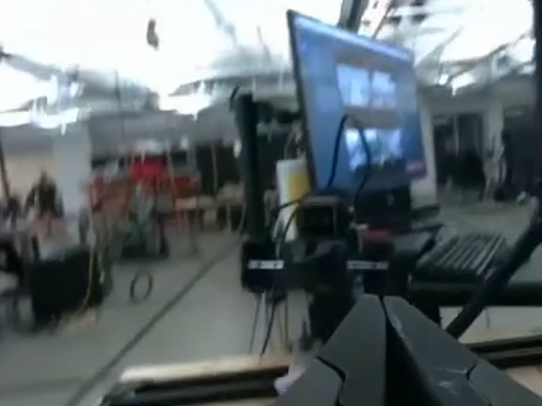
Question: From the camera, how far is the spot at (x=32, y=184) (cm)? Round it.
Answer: 485 cm or so.

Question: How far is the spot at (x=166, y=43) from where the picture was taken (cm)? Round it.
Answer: 490 cm, roughly.

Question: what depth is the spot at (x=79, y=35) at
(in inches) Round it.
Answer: About 189 in.

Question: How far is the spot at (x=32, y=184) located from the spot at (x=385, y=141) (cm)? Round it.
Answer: Around 429 cm.

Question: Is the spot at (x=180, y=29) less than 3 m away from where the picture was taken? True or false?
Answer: false

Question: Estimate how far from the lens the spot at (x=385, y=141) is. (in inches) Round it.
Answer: About 53 in.

